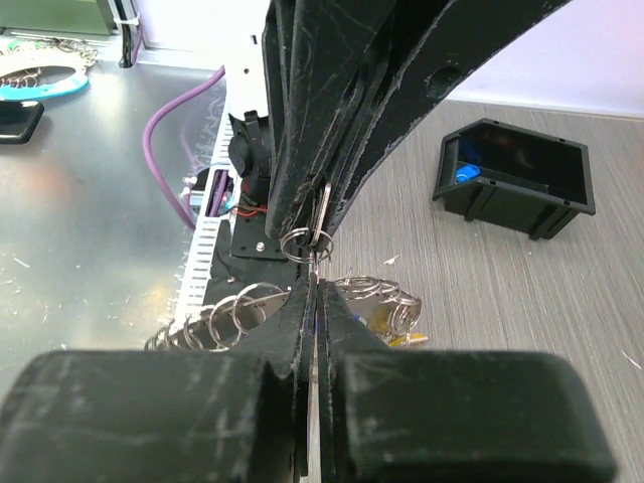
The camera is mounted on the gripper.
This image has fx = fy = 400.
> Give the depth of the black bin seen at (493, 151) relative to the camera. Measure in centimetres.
55.1 cm or so.
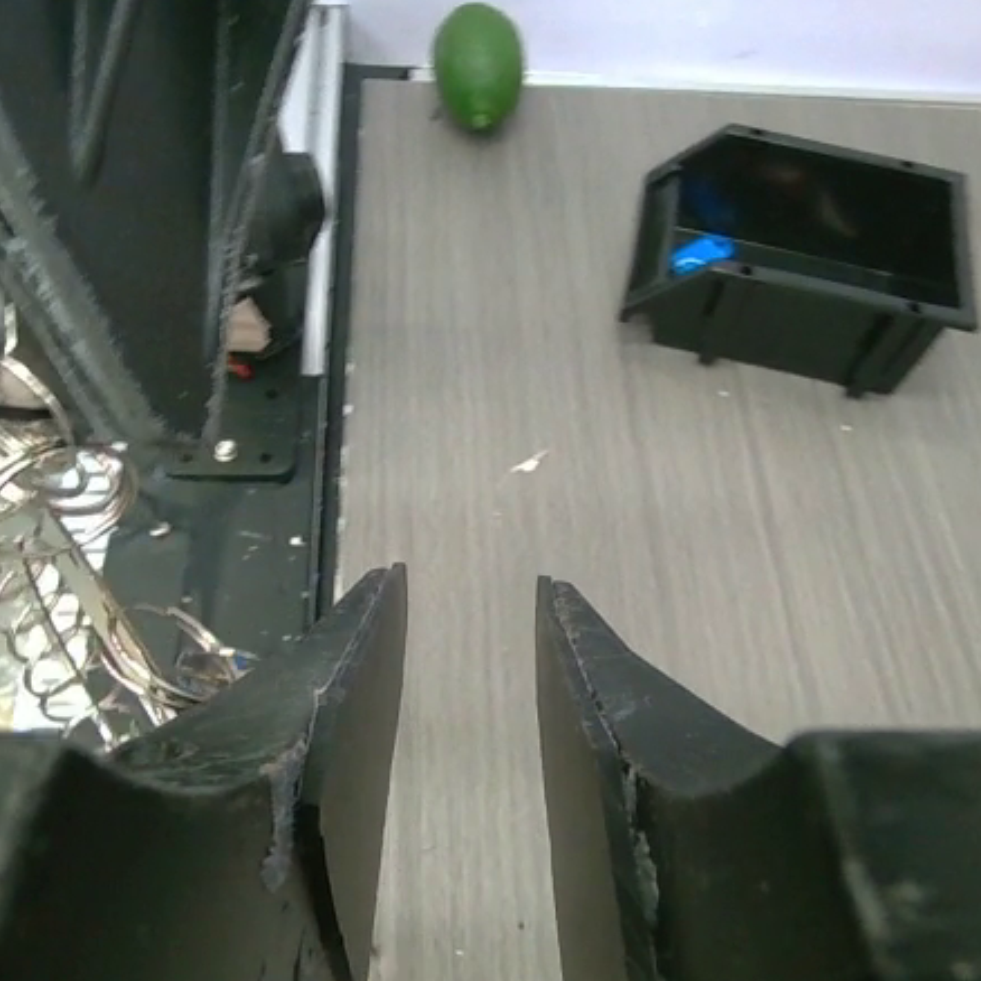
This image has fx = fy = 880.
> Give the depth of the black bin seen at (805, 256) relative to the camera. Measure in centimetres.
56.3 cm or so.
